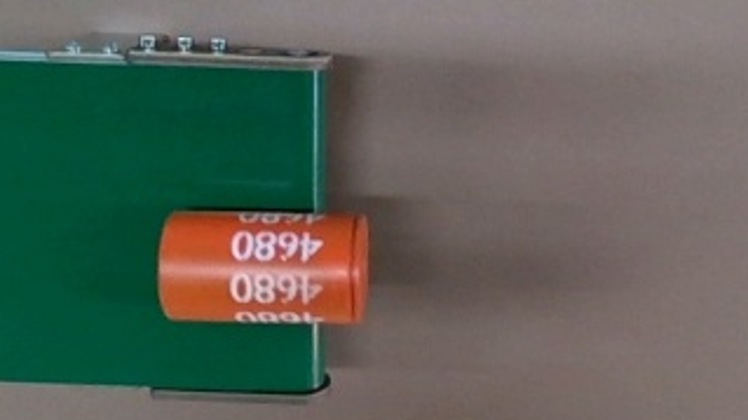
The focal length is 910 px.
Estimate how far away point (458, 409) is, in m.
0.506
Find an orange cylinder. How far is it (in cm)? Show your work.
Pixel: (282, 268)
Endpoints: (158, 267), (366, 267)
Apparent size = 366 - 158 = 208 px
Physical size: about 8.5 cm
Depth = focal length * physical size / apparent size = 910 * 8.5 / 208 = 37.2 cm
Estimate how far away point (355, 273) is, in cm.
37.2
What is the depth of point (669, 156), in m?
0.457
